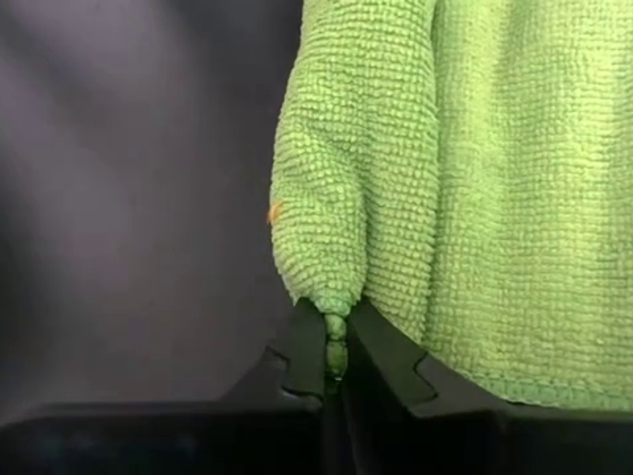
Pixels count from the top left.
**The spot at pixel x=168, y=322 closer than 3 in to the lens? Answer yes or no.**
No

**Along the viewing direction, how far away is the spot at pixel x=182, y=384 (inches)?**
Depth: 5.1 in.

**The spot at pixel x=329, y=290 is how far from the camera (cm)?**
9.8 cm, roughly.

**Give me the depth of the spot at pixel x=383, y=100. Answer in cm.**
The depth is 10.7 cm.

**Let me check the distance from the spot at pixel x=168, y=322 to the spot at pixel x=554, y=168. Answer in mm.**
It comes to 120 mm.

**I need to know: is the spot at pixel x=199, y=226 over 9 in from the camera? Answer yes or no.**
No

